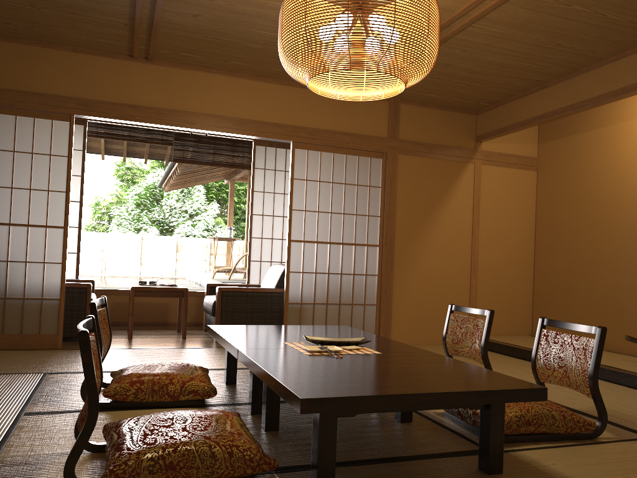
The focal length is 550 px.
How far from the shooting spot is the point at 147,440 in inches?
75.1

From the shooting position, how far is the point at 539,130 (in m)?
6.19

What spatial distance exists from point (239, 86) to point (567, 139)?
3434 mm

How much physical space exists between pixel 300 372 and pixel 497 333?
4313mm

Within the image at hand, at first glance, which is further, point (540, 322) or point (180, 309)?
point (180, 309)

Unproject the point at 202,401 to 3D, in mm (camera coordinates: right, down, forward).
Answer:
(-622, 810, 2958)

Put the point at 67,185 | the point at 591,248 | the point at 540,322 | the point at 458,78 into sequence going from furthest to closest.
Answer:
the point at 591,248
the point at 458,78
the point at 67,185
the point at 540,322

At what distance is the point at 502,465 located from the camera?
2.16 m

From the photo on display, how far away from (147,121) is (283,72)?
128cm

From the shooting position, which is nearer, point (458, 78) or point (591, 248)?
point (458, 78)

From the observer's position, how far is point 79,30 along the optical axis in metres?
4.23

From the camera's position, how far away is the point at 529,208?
6.15 meters

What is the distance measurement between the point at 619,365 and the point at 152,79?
4540mm

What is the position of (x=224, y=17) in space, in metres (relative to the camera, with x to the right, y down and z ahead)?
(-0.66, -1.64, 3.89)

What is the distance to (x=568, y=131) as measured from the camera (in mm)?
5782

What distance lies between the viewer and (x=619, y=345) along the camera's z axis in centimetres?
507

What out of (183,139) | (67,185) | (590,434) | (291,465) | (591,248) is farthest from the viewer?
(183,139)

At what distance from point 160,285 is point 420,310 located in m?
2.64

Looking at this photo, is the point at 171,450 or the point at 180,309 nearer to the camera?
the point at 171,450

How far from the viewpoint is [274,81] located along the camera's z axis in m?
5.15

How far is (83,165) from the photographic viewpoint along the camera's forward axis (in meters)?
6.14

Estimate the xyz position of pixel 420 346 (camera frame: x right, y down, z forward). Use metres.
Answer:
(1.03, 0.97, 5.55)

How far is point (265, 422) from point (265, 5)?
2.68 meters
